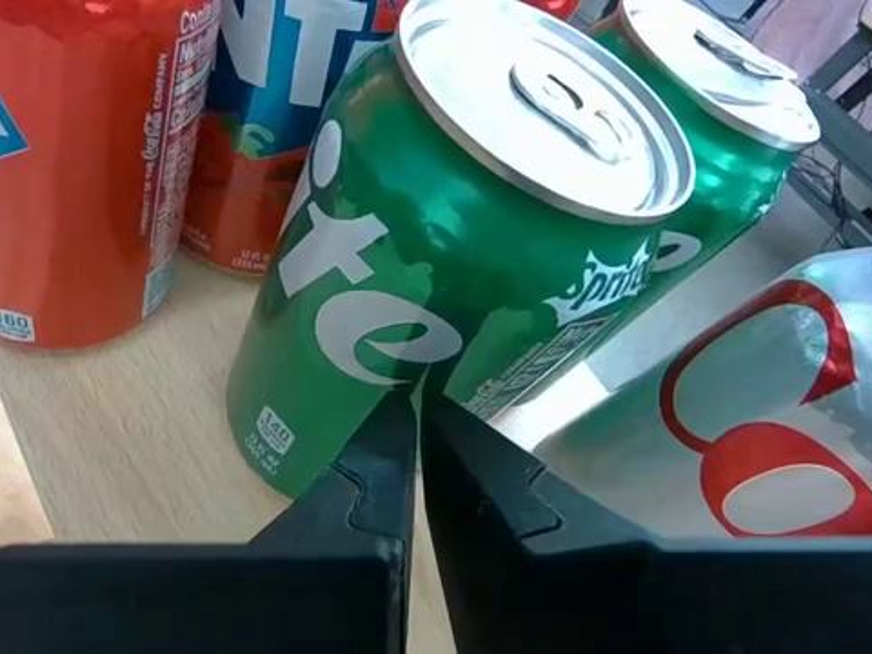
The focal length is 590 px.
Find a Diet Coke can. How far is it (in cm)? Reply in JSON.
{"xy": [778, 435], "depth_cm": 11.4}
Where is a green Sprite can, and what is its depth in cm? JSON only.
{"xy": [498, 173], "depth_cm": 8.1}
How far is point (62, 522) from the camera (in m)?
0.144
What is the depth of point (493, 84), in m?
0.090
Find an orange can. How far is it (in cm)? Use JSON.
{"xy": [35, 93], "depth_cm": 9.7}
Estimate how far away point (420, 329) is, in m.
0.099
